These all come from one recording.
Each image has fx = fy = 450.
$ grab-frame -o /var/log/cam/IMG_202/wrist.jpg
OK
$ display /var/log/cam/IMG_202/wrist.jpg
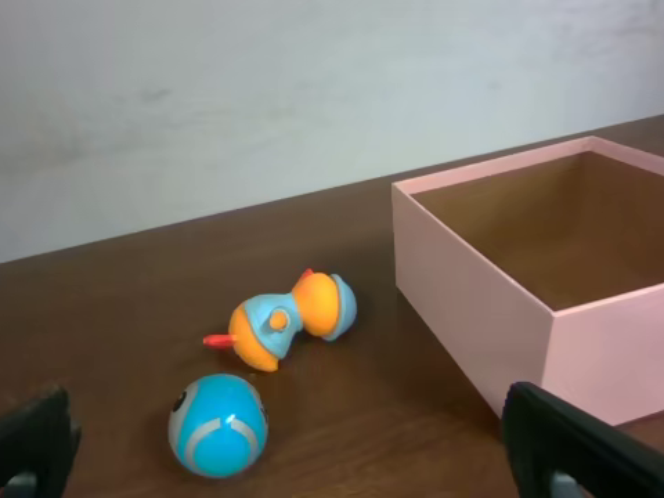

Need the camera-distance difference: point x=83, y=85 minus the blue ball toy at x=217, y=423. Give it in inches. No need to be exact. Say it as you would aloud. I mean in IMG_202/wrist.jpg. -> Ten inches.
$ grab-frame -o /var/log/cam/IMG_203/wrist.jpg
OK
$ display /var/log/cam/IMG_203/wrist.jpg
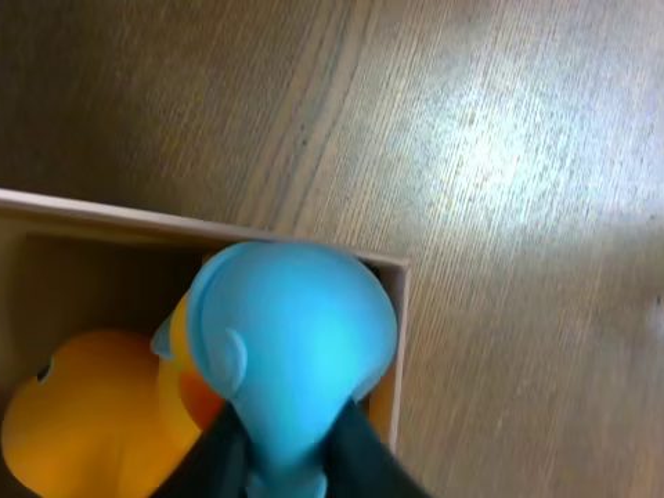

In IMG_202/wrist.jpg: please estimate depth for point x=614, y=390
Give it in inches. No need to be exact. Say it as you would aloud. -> Ten inches.
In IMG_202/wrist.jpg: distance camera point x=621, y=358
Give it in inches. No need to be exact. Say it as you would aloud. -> Ten inches.
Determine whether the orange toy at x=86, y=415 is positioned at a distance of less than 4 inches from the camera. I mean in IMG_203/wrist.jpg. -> No.
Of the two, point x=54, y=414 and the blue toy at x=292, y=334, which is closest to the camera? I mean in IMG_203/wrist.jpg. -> The blue toy at x=292, y=334.
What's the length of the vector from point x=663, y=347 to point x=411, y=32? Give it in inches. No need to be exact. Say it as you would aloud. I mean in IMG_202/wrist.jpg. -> Eighteen inches.
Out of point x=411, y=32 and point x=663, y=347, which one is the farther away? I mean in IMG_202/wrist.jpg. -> Point x=411, y=32.
